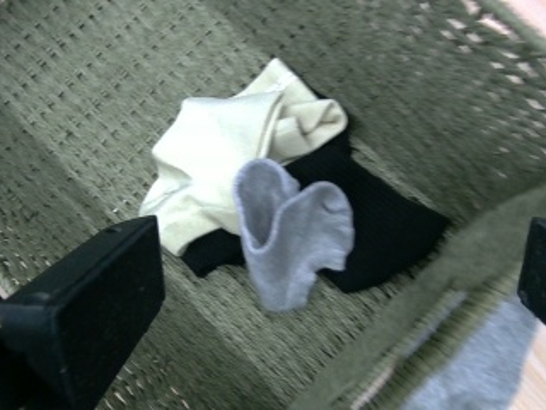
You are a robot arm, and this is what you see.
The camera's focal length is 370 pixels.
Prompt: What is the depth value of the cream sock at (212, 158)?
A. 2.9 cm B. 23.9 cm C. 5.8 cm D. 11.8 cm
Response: B

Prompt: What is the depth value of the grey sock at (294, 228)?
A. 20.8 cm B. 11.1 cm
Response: A

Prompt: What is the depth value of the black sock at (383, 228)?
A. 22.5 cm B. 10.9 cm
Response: A

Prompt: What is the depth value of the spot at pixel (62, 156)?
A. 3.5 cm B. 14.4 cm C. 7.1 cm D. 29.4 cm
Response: D

